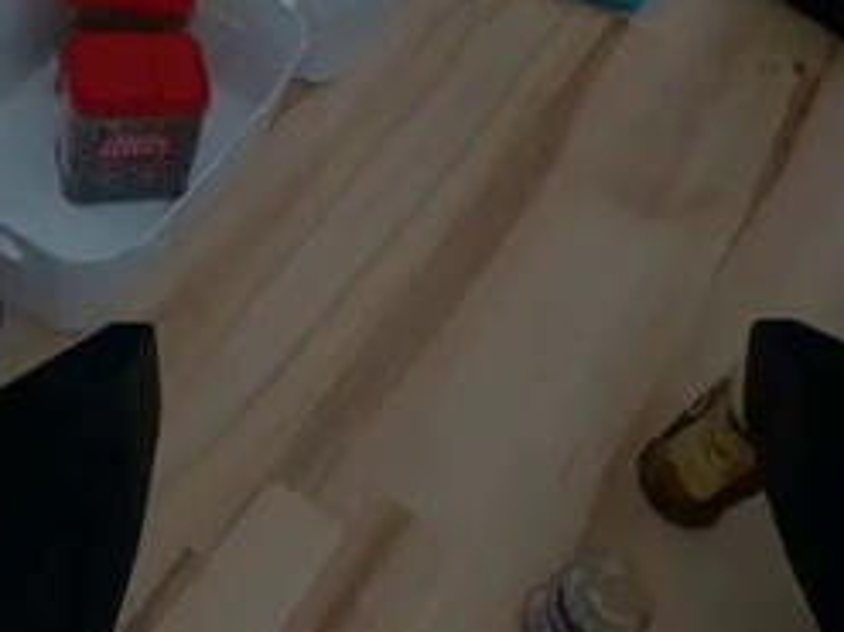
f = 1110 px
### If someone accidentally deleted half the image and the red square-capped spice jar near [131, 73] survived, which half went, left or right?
right

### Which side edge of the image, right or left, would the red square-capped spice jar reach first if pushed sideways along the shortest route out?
left

